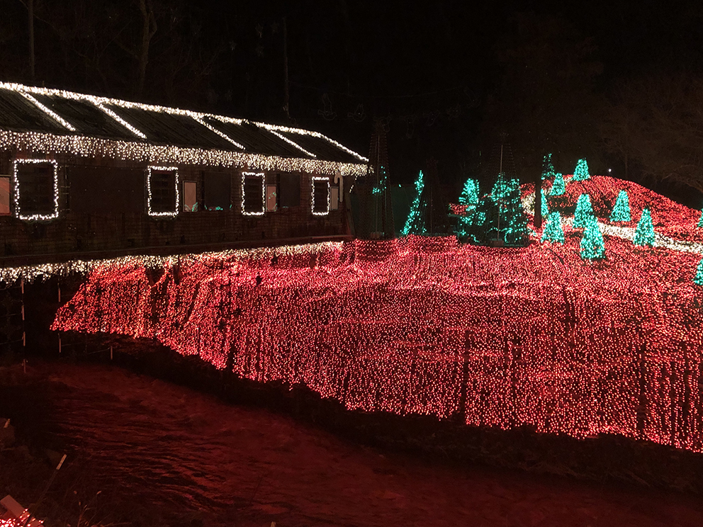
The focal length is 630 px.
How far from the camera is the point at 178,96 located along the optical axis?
27.8 meters

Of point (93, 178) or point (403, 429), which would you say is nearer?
point (403, 429)

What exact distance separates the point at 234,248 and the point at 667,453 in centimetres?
1219

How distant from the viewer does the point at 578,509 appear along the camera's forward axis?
797cm

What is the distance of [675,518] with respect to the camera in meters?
7.85

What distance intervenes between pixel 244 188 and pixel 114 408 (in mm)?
9062

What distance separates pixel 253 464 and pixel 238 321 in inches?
145

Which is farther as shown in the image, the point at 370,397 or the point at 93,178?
the point at 93,178

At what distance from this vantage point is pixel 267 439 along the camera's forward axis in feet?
31.6

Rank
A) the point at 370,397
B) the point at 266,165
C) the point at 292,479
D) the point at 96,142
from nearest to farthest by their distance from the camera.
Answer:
1. the point at 292,479
2. the point at 370,397
3. the point at 96,142
4. the point at 266,165

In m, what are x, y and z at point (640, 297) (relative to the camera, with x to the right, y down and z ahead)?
(6.06, 0.71, 13.58)

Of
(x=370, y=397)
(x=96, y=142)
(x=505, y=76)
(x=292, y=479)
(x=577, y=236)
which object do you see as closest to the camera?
(x=292, y=479)

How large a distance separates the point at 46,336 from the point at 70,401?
149 inches

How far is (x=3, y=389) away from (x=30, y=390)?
441 millimetres

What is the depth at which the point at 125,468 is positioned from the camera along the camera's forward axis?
8525mm

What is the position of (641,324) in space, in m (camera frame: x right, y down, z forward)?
(5.09, 1.07, 11.38)

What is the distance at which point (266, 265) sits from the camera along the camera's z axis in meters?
17.7

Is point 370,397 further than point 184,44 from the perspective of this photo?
No

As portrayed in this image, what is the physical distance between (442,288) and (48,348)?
8981 mm

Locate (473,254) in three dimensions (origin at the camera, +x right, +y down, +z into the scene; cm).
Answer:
(372, -28, 1958)

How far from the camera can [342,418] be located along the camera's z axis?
10135 millimetres

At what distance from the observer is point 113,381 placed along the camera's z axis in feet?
39.9

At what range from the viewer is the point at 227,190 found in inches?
700
